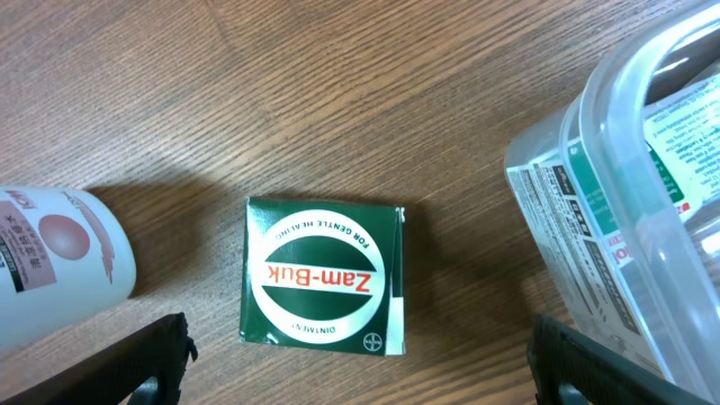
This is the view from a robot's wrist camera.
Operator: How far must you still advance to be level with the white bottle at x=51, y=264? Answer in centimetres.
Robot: 4.1 cm
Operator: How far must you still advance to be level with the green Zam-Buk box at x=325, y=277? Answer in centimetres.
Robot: 5.2 cm
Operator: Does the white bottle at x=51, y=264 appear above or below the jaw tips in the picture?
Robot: Above
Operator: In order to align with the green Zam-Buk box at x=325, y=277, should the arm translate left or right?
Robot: Left
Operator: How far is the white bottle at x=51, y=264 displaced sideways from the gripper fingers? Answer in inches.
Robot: 4.6 in to the left
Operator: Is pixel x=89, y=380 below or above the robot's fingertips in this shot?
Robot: Below
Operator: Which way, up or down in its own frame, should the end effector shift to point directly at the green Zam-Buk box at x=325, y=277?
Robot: Down
